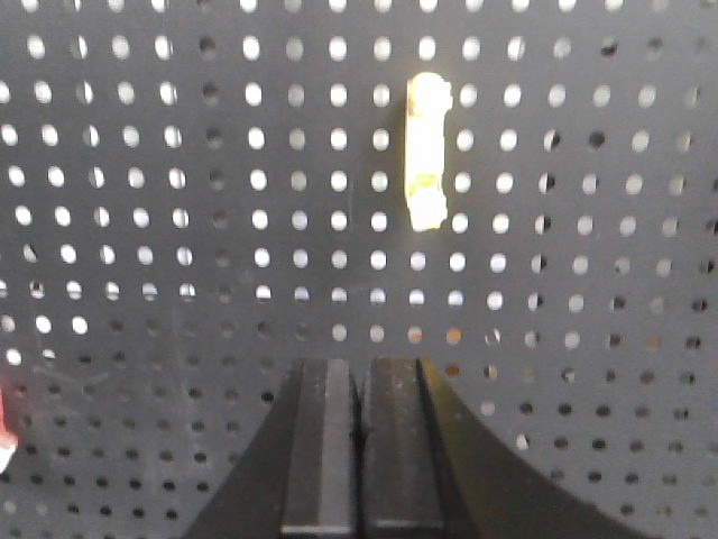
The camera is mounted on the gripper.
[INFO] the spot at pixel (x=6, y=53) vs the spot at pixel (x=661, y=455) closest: spot at pixel (x=6, y=53)
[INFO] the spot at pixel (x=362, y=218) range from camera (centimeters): 22
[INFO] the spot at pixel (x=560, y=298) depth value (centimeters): 23
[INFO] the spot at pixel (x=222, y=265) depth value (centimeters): 23
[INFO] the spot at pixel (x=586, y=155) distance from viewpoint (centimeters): 21
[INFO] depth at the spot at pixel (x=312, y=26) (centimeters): 21
